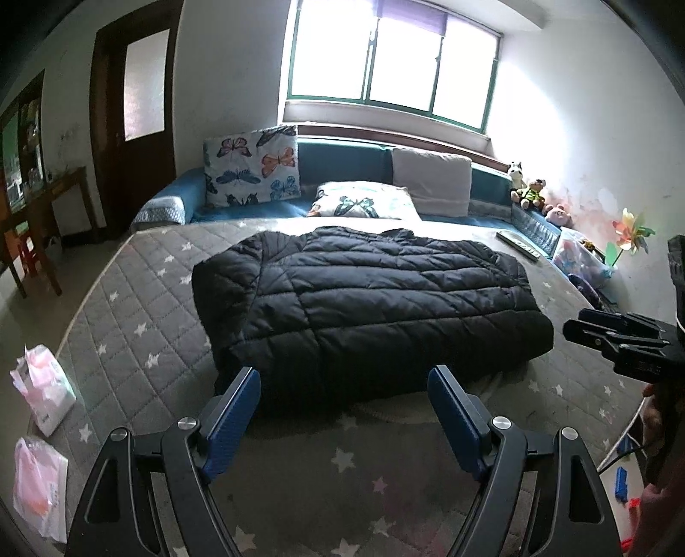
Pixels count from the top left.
Which one is farther, camera-wise: the remote at (518, 247) or point (260, 457)?
=> The remote at (518, 247)
Which one is farther, camera-wise: the grey cushion at (430, 180) or the black quilted puffer jacket at (368, 309)?
=> The grey cushion
Which one is farther, camera-wise: point (305, 423) or point (218, 411)?
=> Point (305, 423)
Which one is farther, camera-wise: point (225, 170) or the grey star-patterned mattress at (129, 326)?
=> Point (225, 170)
Which one is farther, camera-wise: point (127, 391) or point (311, 118)?
=> Point (311, 118)
